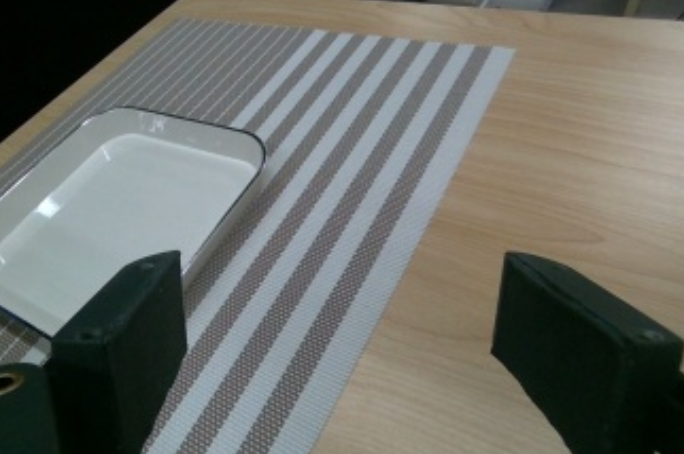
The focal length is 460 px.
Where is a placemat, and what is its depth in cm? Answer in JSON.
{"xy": [362, 105], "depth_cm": 29.1}
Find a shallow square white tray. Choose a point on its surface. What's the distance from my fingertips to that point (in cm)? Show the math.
Where the fingertips would meet: pixel (339, 279), depth ≈ 11.2 cm
Shallow square white tray: pixel (139, 191), depth ≈ 28.2 cm
Forward = object depth - fingertip depth = 28.2 - 11.2 = 17.0 cm
Right of the fingertips ≈ -10.9 cm
Down from the fingertips ≈ -4.3 cm
Total distance = √(forward² + right² + down²) = √(17.0² + (-10.9)² + (-4.3)²) = 20.6 cm
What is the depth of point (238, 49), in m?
0.36
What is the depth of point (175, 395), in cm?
19.7
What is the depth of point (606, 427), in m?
0.07
